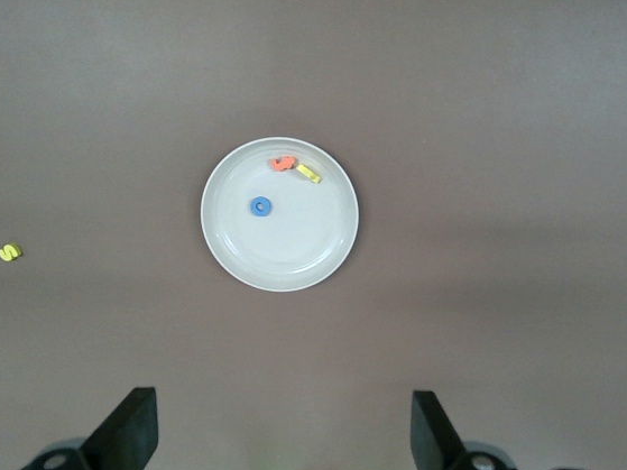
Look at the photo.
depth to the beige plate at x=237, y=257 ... 57.9 centimetres.
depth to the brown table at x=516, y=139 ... 54.0 centimetres.
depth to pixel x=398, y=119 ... 53.8 centimetres.
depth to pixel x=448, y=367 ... 62.0 centimetres.
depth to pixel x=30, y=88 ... 54.3 centimetres.
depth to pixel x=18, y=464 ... 68.7 centimetres.
